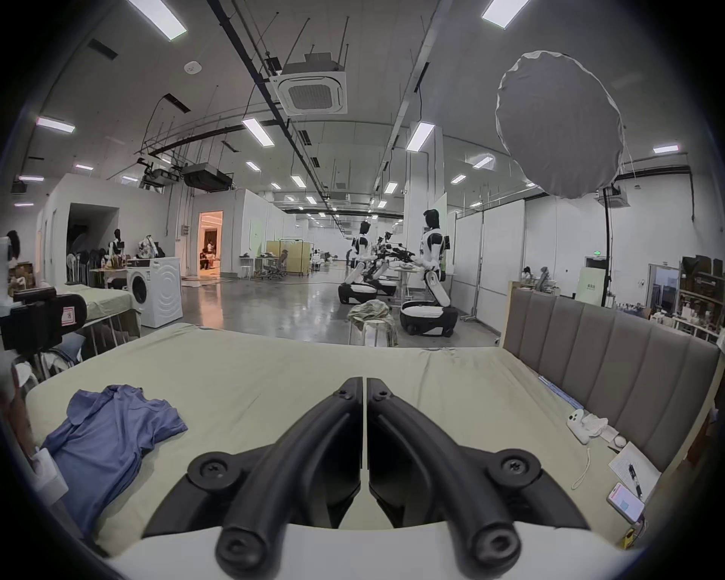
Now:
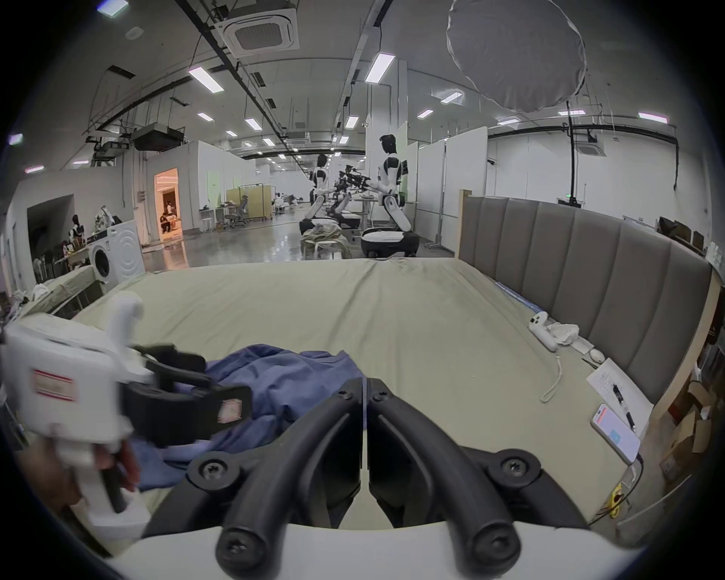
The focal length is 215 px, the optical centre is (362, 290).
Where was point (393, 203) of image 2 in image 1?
[434, 278]
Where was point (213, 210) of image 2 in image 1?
[252, 259]
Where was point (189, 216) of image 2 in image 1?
[229, 260]
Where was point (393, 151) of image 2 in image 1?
[436, 226]
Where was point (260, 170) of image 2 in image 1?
[299, 225]
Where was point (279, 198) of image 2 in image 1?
[316, 255]
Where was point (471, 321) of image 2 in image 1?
[521, 422]
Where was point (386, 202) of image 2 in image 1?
[427, 278]
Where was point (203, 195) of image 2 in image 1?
[245, 242]
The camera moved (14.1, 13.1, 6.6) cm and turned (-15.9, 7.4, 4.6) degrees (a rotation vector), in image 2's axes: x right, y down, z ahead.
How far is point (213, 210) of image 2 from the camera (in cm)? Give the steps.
Same point in image 1: (252, 259)
Lens distortion: too large to triangulate
Depth by eye ≈ 565.4 cm
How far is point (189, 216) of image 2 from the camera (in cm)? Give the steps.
Same point in image 1: (229, 260)
Lens distortion: too large to triangulate
Depth by eye ≈ 524.3 cm
